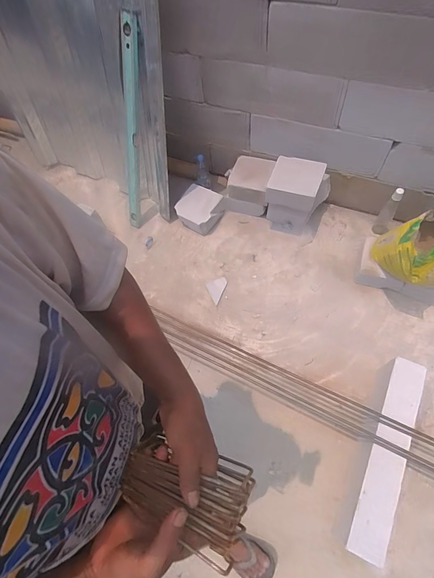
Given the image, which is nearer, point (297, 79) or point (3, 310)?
point (3, 310)

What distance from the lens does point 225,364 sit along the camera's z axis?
1.30 metres

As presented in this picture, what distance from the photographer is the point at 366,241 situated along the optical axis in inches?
64.42

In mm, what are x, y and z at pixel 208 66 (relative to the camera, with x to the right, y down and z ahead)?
(-43, -1083, 1553)

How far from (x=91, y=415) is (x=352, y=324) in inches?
55.83

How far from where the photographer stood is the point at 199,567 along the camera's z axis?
1122 millimetres

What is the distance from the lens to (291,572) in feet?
3.69

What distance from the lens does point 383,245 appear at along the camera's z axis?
144.6 centimetres

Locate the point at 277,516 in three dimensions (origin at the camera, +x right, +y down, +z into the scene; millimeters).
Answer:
(228, 854, 1201)

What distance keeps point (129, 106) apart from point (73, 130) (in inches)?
23.71

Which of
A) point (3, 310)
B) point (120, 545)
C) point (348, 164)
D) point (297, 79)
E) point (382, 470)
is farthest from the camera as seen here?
point (348, 164)

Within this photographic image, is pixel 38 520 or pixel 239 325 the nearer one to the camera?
pixel 38 520

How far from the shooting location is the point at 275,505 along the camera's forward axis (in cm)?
121.3

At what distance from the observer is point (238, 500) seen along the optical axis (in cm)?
36.3

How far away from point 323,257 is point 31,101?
200.6 cm

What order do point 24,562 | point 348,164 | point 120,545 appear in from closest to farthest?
point 24,562 → point 120,545 → point 348,164

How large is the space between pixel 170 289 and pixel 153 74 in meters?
1.02

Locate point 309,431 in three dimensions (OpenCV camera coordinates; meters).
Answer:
(0.385, 0.591, 1.329)

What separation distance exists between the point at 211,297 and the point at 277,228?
0.59m

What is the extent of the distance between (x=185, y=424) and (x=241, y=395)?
1115 millimetres

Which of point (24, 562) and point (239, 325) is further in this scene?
point (239, 325)

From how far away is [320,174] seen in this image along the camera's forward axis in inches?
62.00

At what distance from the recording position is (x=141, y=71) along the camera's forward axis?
1.51m
